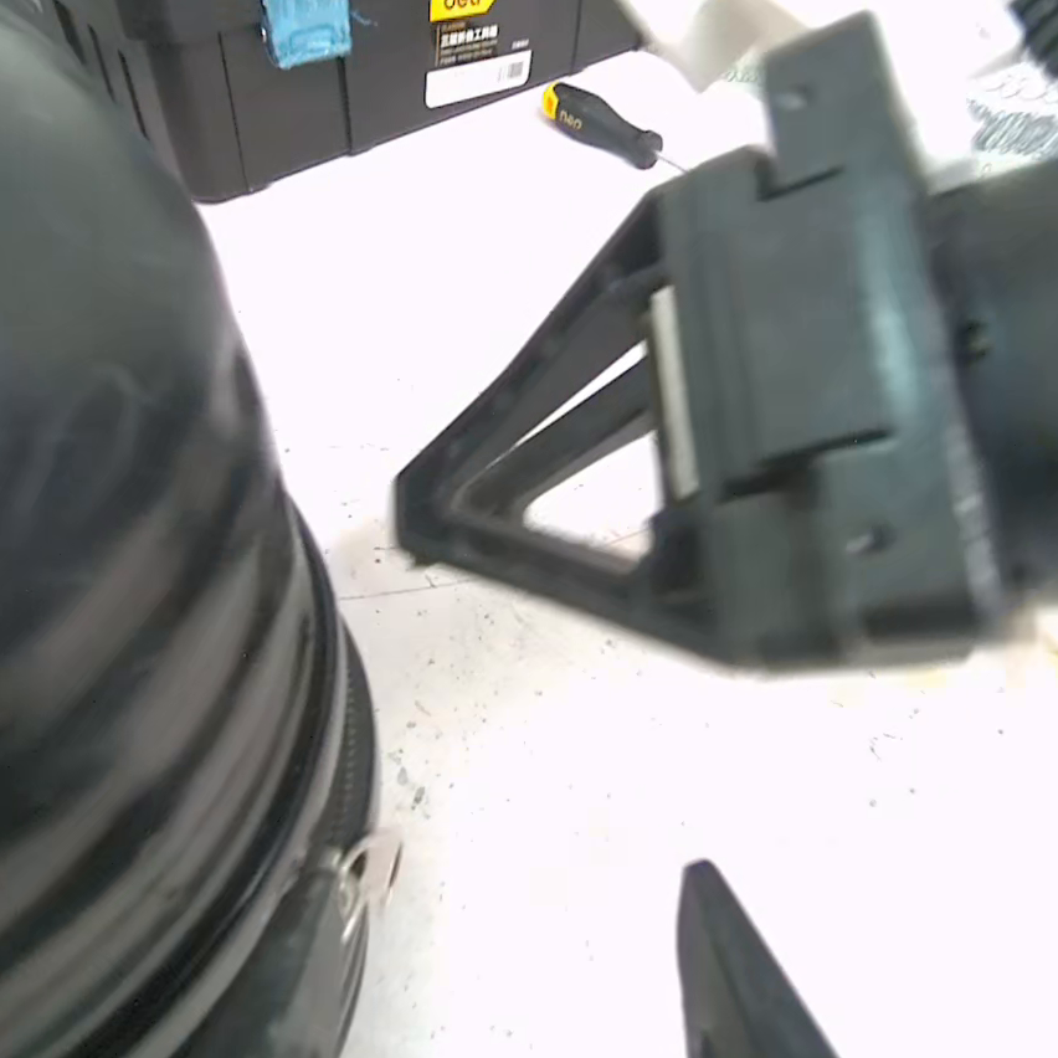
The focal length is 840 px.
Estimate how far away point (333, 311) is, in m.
0.408
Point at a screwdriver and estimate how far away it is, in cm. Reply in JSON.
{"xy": [583, 114], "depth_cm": 51.8}
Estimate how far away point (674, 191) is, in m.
0.108
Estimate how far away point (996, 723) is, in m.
0.274
